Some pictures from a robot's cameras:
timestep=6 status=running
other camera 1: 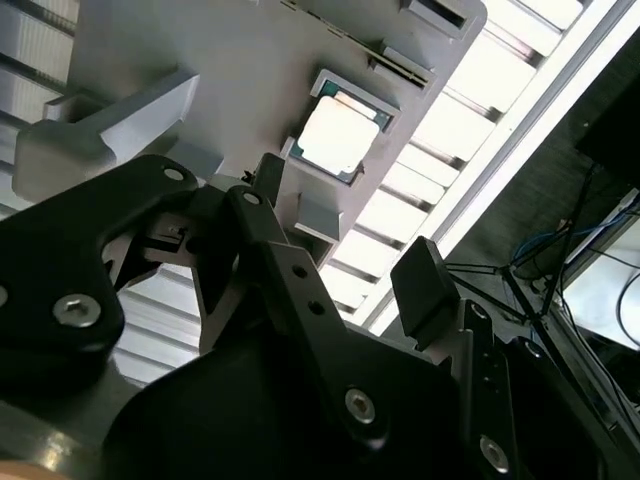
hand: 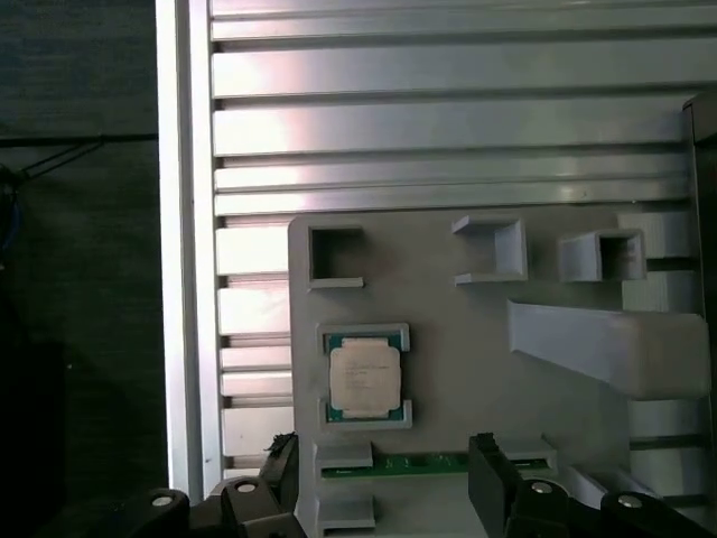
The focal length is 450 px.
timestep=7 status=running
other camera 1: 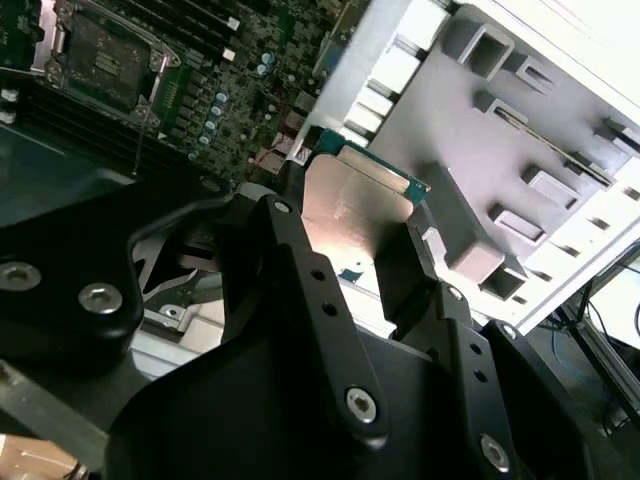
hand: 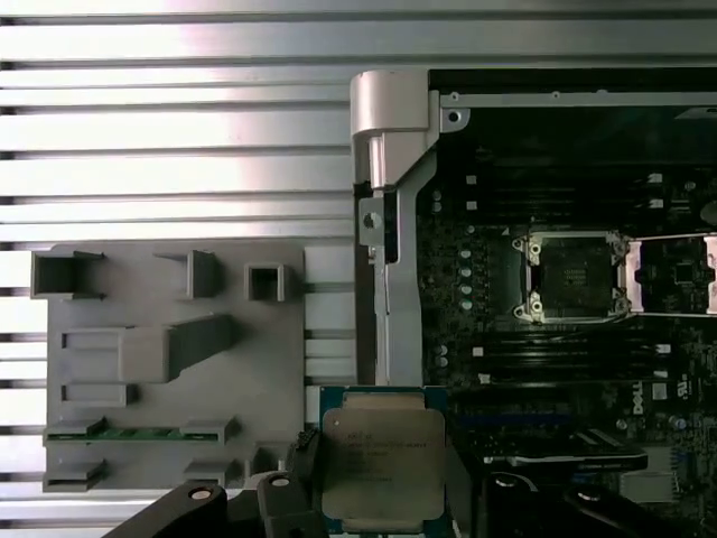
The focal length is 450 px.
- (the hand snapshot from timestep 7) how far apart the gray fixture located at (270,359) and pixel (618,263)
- 11.7 inches
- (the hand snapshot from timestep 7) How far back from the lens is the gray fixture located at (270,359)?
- 14.8 inches
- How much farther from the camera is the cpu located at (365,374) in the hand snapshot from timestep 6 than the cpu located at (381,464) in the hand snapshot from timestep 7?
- 4.8 inches
